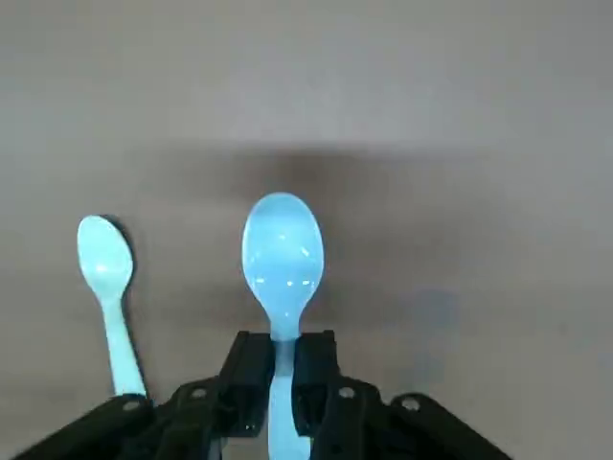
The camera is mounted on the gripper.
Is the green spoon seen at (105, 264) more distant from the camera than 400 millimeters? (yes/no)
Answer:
No.
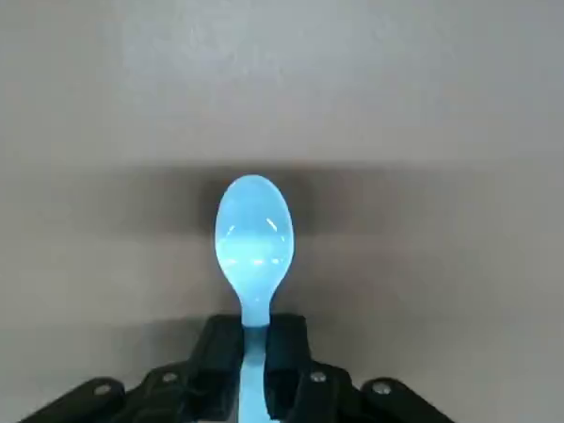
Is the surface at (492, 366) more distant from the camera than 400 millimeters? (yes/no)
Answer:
No.
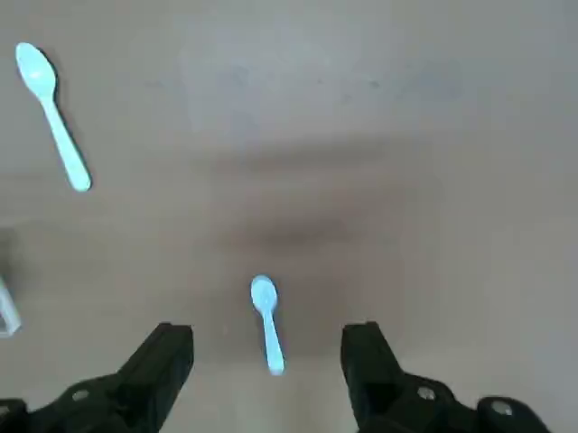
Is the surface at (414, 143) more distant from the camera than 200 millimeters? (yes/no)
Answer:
Yes.
